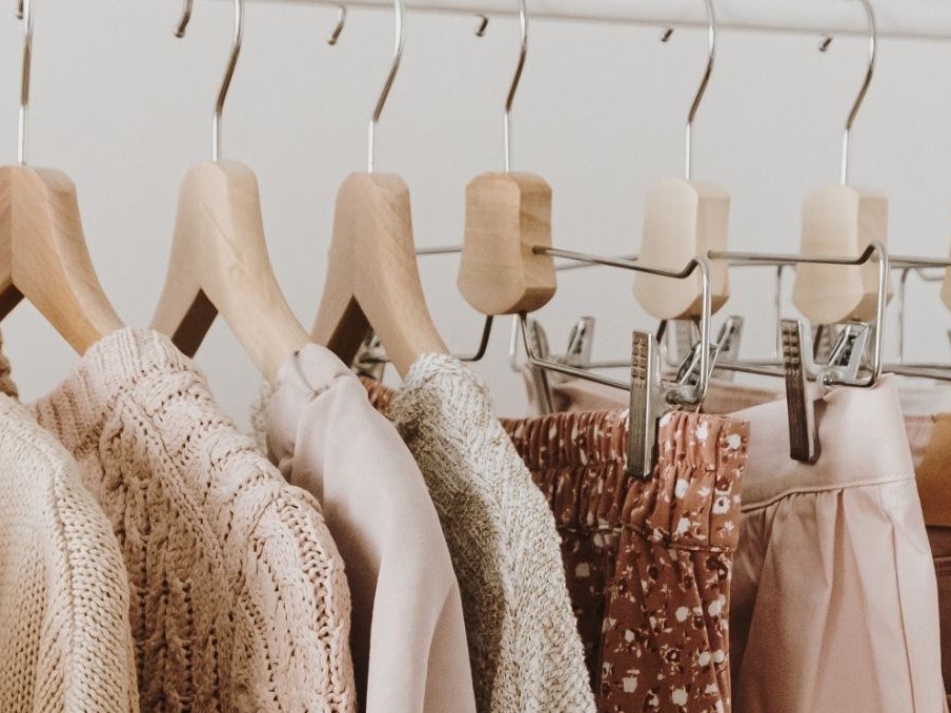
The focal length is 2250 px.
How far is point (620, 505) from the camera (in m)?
0.834
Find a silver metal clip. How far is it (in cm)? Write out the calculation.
Pixel: (644, 406)
Edge pixels: (642, 479), (647, 334)
Apparent span = √((647 − 642)² + (479 − 334)²) = 145 px
Physical span ≈ 5.3 cm
Depth = focal length × physical span / apparent span = 2250 × 5.3 / 145 = 82.2 cm
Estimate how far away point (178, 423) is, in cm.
76.2
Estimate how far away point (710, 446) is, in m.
0.808
